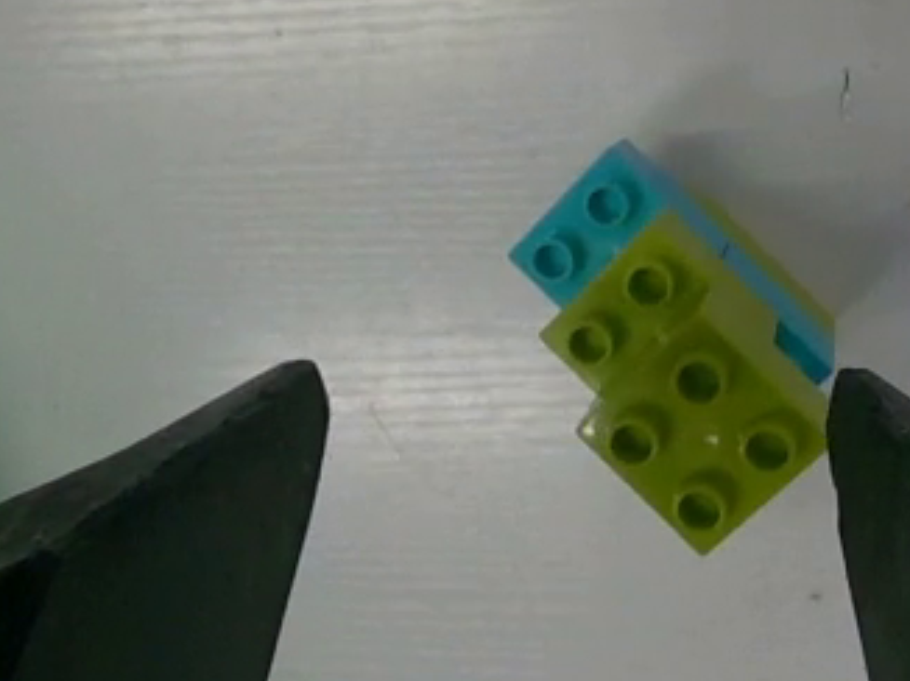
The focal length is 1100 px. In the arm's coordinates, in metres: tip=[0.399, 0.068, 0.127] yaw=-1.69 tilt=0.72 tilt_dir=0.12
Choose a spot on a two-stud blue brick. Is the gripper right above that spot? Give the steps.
Two-stud blue brick: at (623, 191)
Spot straight below the gripper: (643, 305)
Error right in the image: about -0.007 m
Error up in the image: about 0.018 m
Image right, in the arm's axes = (cos(yaw), sin(yaw)) = (cos(-1.69), sin(-1.69)) = (-0.119, -0.993)
Image up, in the arm's axes = (-sin(yaw), cos(yaw)) = (0.993, -0.119)
Move = error right * image right + error up * image up = -0.007 * (-0.119, -0.993) + 0.018 * (0.993, -0.119) = (0.019, 0.005) m
New position = tip + move = (0.399, 0.068) + (0.019, 0.005) = (0.418, 0.073) m
Distance to move = sqrt(0.019^2 + 0.005^2) = 0.01965 m
Lined up (within 0.02 m)? 0.01965 < 0.02, so yes
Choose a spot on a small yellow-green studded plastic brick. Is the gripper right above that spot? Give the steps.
Small yellow-green studded plastic brick: at (710, 425)
Spot straight below the gripper: (643, 305)
Error right in the image: about 0.015 m
Error up in the image: about -0.016 m
Image right, in the arm's axes = (cos(yaw), sin(yaw)) = (cos(-1.69), sin(-1.69)) = (-0.119, -0.993)
Image up, in the arm's axes = (-sin(yaw), cos(yaw)) = (0.993, -0.119)
Move = error right * image right + error up * image up = 0.015 * (-0.119, -0.993) + (-0.016) * (0.993, -0.119) = (-0.018, -0.013) m
New position = tip + move = (0.399, 0.068) + (-0.018, -0.013) = (0.381, 0.055) m
Distance to move = sqrt((-0.018)^2 + (-0.013)^2) = 0.022 m
Lined up (within 0.02 m)? 0.022 >= 0.02, so no
